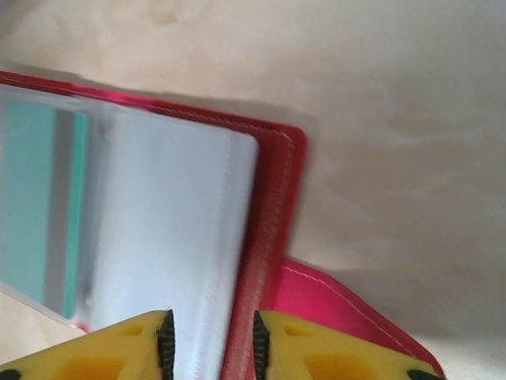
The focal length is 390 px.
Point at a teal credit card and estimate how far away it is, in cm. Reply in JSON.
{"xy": [41, 139], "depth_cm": 16.1}
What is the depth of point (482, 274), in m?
0.098
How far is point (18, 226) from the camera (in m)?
0.173
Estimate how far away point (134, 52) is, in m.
0.149
